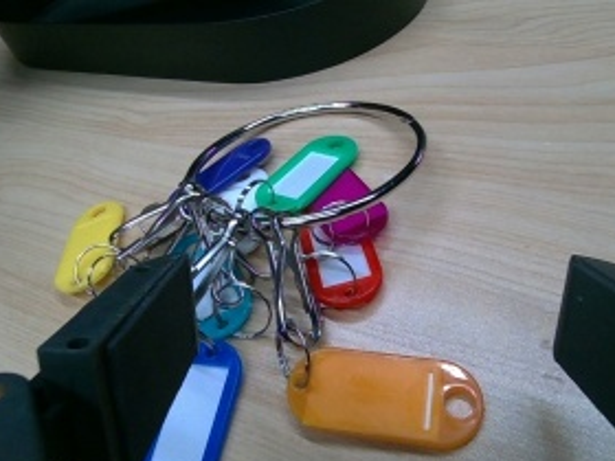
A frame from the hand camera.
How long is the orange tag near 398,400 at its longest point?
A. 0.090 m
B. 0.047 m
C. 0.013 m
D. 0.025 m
B

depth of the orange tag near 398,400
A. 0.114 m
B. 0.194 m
A

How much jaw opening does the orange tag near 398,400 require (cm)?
2.1 cm

